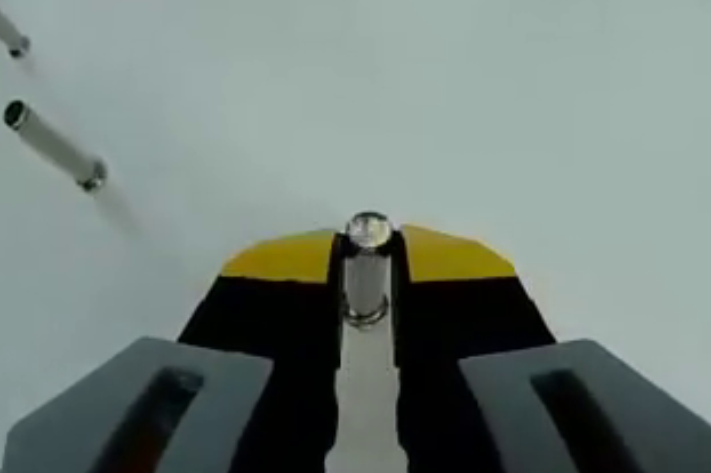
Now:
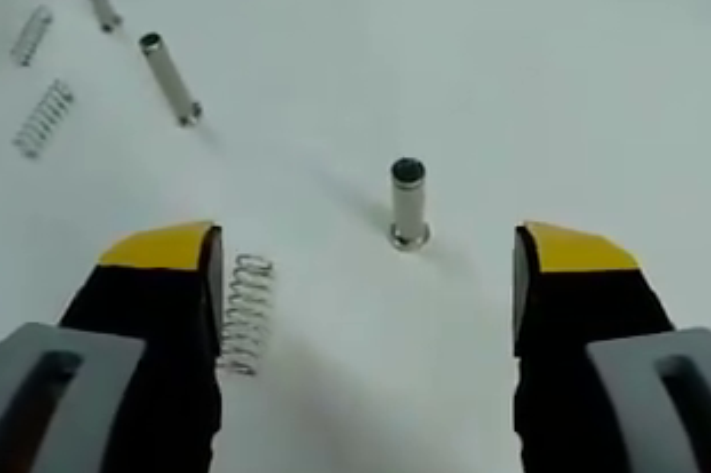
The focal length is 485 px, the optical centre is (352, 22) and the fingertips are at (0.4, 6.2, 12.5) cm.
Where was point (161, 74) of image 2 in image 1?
[41, 142]
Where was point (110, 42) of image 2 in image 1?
[19, 71]
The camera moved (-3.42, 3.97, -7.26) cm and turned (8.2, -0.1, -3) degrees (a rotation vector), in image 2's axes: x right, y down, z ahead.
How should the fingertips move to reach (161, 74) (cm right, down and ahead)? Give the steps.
Match in image 1: (41, 142)
Lens distortion: too large to triangulate
Depth ~ 22.6 cm
Right of the camera ~ -9.5 cm
Down from the camera ~ 2.6 cm
From the fingertips = (right, down, depth) - fingertips = (-9.5, 2.6, 22.6) - (0.4, 6.2, 12.5) = (-9.9, -3.6, 10.1) cm
Between the fingers? no
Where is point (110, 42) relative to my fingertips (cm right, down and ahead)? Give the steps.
Match in image 1: (19, 71)
Lens distortion: too large to triangulate
Depth ~ 30.9 cm
Right of the camera ~ -16.9 cm
Down from the camera ~ 1.4 cm
From the fingertips = (right, down, depth) - fingertips = (-16.9, 1.4, 30.9) - (0.4, 6.2, 12.5) = (-17.3, -4.8, 18.4) cm
Between the fingers? no
